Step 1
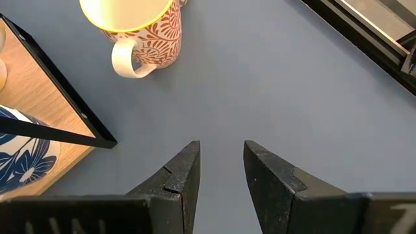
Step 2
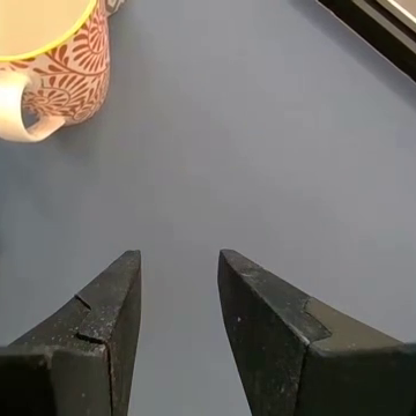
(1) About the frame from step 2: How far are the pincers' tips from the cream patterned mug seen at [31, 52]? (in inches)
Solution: 5.2 inches
